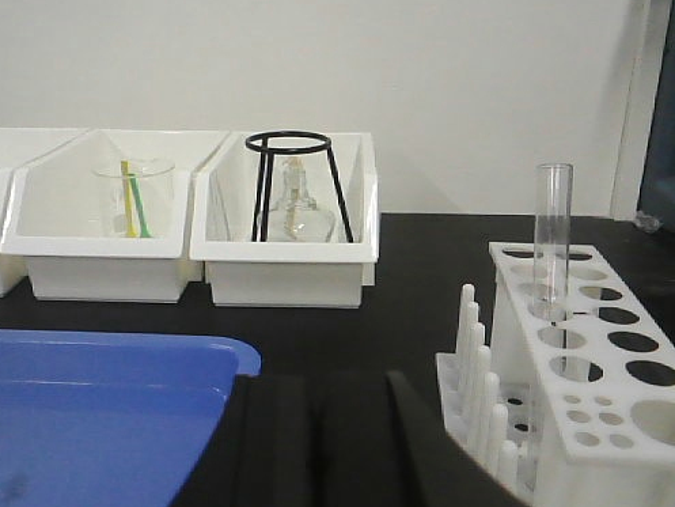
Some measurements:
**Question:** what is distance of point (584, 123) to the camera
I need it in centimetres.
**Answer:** 78.5 cm from the camera.

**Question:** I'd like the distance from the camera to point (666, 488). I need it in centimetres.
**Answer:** Roughly 29.0 cm from the viewpoint.

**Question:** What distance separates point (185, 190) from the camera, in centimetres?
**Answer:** It's about 56.4 cm away.

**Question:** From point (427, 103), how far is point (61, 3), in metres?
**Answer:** Estimated: 0.434 m.

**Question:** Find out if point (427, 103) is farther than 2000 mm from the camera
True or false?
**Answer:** false

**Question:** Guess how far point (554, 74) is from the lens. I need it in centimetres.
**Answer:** That's 76.6 cm.

